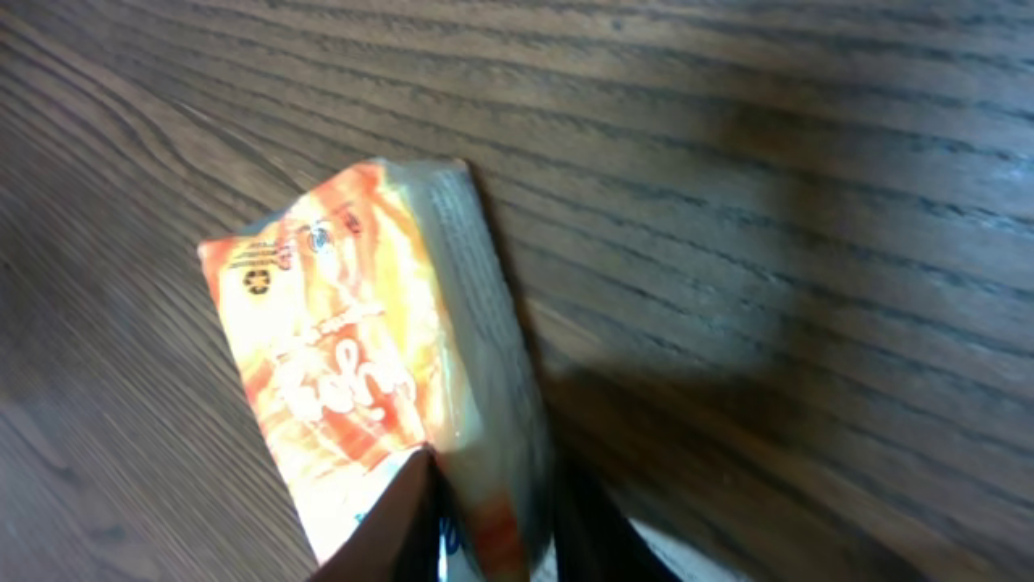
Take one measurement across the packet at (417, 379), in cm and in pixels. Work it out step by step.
Physical size ≈ 5.3 cm
Opposite edges: (262, 431), (523, 344)
Size in pixels = √((523 - 262)² + (431 - 344)²) = 275 px
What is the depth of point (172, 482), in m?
0.177
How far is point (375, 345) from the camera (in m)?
0.085
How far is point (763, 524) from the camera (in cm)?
8.6
